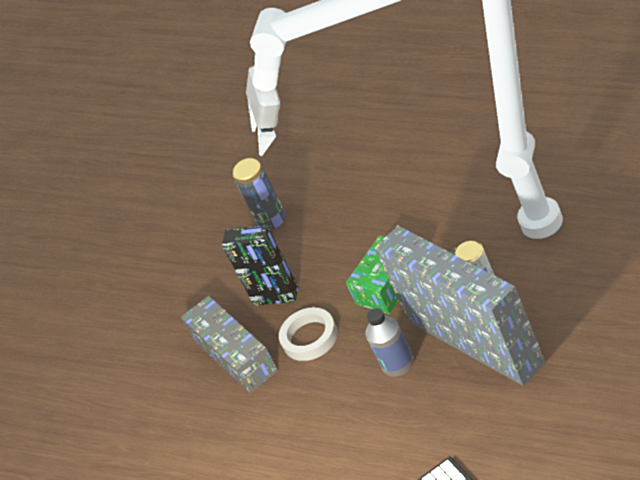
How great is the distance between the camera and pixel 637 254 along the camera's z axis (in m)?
4.018

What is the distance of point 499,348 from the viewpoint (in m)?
3.856

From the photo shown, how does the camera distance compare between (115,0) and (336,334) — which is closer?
(336,334)

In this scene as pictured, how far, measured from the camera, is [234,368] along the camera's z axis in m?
4.057

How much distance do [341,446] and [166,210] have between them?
2.560 feet

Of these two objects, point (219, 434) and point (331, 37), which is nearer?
point (219, 434)

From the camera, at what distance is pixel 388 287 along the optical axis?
4094 mm

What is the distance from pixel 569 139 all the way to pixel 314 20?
653 mm

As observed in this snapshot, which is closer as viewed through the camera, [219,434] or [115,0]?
[219,434]

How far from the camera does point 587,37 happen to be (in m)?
4.441

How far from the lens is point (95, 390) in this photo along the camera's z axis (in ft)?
13.879

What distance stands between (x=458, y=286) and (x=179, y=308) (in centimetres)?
70.3

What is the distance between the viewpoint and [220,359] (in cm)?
412.0

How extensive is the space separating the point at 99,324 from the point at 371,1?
943mm

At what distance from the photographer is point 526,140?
13.049ft

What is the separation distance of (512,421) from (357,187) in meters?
0.706

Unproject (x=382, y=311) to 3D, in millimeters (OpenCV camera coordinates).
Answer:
(109, 125, 3936)

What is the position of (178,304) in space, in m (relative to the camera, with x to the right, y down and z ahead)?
(-0.271, 0.124, 4.312)

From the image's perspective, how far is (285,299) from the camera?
13.826 ft

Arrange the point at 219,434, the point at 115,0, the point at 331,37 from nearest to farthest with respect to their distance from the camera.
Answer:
1. the point at 219,434
2. the point at 331,37
3. the point at 115,0

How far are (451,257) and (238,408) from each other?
51.2 cm

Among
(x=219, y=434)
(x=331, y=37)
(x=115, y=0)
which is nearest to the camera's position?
(x=219, y=434)

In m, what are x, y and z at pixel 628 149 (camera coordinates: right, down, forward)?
(0.576, -0.169, 4.199)
